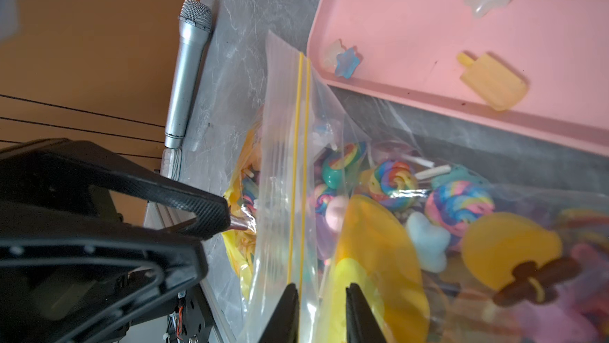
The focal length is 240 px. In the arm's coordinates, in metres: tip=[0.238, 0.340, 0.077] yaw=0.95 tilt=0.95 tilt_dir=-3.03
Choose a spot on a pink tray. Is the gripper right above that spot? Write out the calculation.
Pink tray: at (579, 35)
Spot straight below the gripper: (359, 282)
Offset right in the picture ~ 0.088 m
Offset up in the picture ~ 0.100 m
Picture right, in the arm's axes = (cos(yaw), sin(yaw)) = (cos(0.95), sin(0.95)) = (0.582, 0.813)
Picture up, in the arm's axes = (-sin(yaw), cos(yaw)) = (-0.813, 0.582)
Move = offset right * picture right + offset up * picture up = 0.088 * (0.582, 0.813) + 0.100 * (-0.813, 0.582) = (-0.030, 0.130) m
New position = tip + move = (0.238, 0.340) + (-0.030, 0.130) = (0.208, 0.470) m
Length of the move = sqrt((-0.030)**2 + 0.130**2) = 0.133 m
Lined up (within 0.02 m)? 0.133 >= 0.02, so no
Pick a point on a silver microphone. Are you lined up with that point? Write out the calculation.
Silver microphone: at (194, 17)
Spot straight below the gripper: (359, 282)
Offset right in the picture ~ -0.292 m
Offset up in the picture ~ 0.302 m
Picture right, in the arm's axes = (cos(yaw), sin(yaw)) = (cos(0.95), sin(0.95)) = (0.582, 0.813)
Picture up, in the arm's axes = (-sin(yaw), cos(yaw)) = (-0.813, 0.582)
Move = offset right * picture right + offset up * picture up = -0.292 * (0.582, 0.813) + 0.302 * (-0.813, 0.582) = (-0.415, -0.062) m
New position = tip + move = (0.238, 0.340) + (-0.415, -0.062) = (-0.177, 0.278) m
Length of the move = sqrt((-0.415)**2 + (-0.062)**2) = 0.420 m
Lined up (within 0.02 m)? 0.420 >= 0.02, so no
